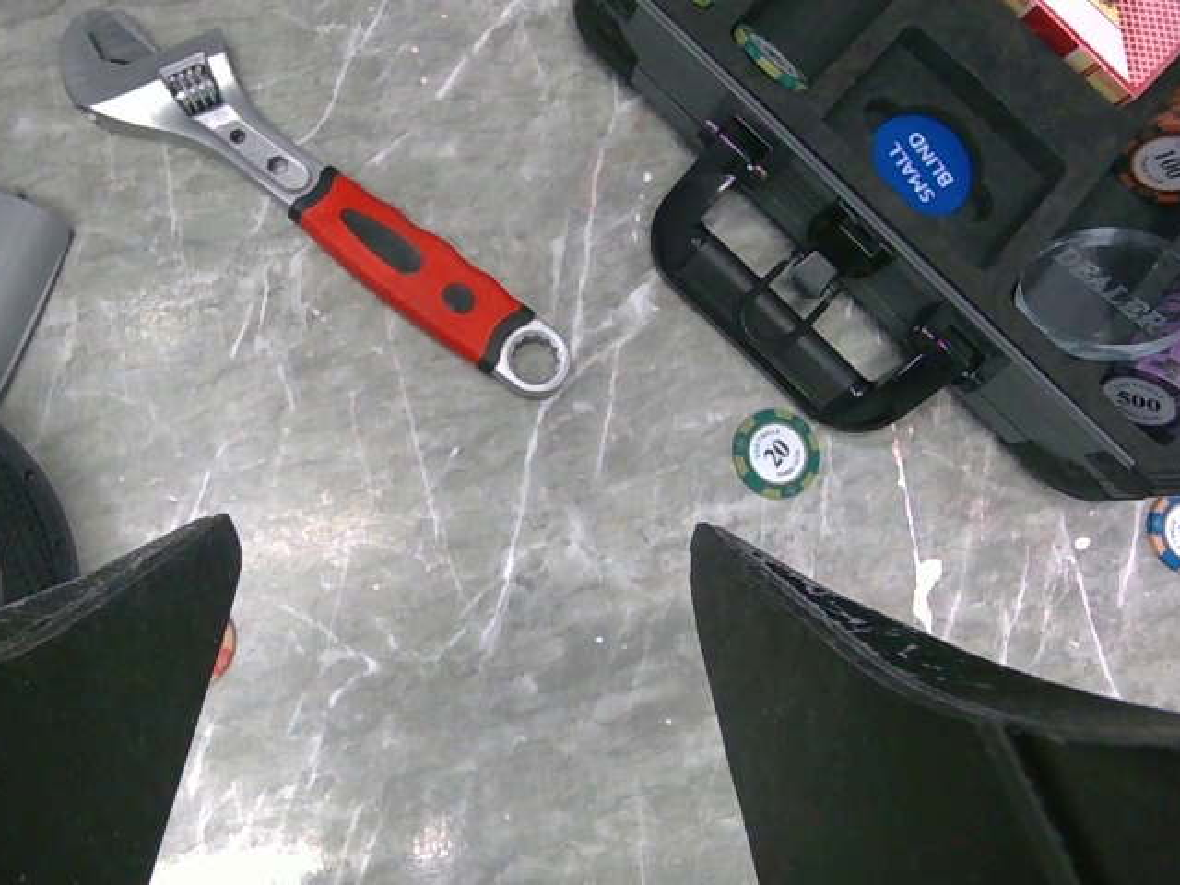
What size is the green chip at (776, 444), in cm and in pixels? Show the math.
Actual size ≈ 3.9 cm
Edge pixels: (776, 410), (776, 498)
Size in pixels = 498 - 410 = 88 px
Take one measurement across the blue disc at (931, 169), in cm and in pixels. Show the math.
Actual size ≈ 4.9 cm
Edge pixels: (885, 123), (964, 202)
Size in pixels = √((964 - 885)² + (202 - 123)²) = 112 px
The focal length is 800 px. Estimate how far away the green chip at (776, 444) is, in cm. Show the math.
Depth = focal length × actual size / size in pixels = 800 × 3.9 / 88 = 35.5 cm
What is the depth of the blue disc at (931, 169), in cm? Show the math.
Depth = focal length × actual size / size in pixels = 800 × 4.9 / 112 = 35.0 cm
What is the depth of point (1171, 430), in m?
0.321
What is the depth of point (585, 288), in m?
0.355
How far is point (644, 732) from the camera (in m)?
0.329
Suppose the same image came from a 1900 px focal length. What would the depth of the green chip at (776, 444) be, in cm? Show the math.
Depth = focal length × actual size / size in pixels = 1900 × 3.9 / 88 = 84.2 cm
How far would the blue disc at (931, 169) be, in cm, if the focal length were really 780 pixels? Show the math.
Depth = focal length × actual size / size in pixels = 780 × 4.9 / 112 = 34.1 cm
